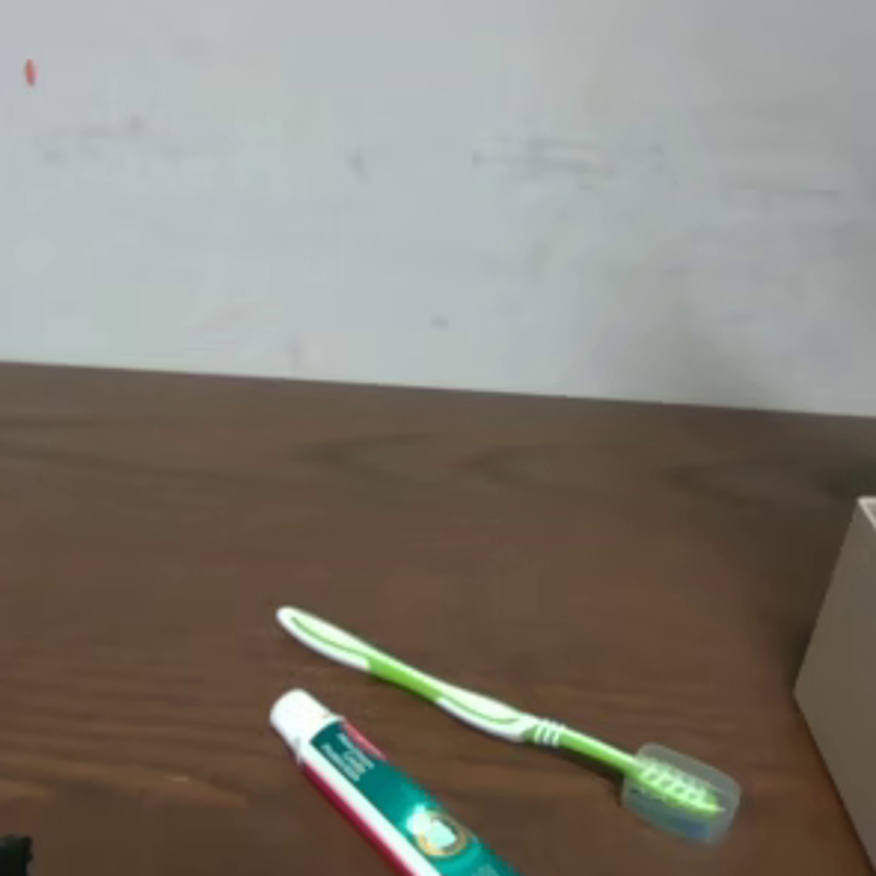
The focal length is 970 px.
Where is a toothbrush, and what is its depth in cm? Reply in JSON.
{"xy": [660, 782], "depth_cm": 32.0}
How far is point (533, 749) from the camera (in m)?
0.350
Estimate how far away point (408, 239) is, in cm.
56.4
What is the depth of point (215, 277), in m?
0.571
